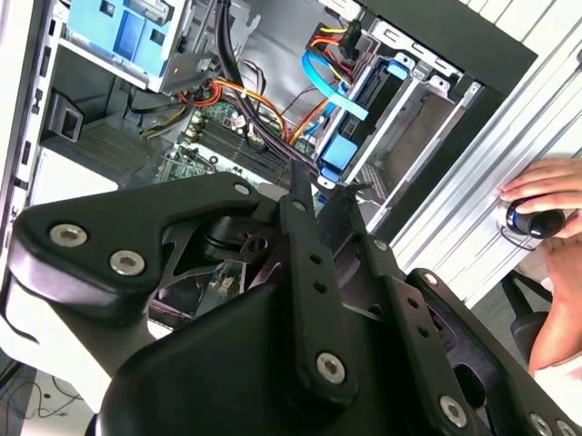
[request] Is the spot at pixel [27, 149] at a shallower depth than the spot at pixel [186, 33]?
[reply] No
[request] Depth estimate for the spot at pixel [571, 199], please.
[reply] 43.1 cm
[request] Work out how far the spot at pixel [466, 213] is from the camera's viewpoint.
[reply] 51.4 cm
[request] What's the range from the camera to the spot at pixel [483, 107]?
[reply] 28.6 cm
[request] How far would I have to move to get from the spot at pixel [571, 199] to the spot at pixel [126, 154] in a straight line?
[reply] 53.2 cm
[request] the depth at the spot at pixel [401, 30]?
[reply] 27.0 cm
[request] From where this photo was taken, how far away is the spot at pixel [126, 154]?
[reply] 41.3 cm
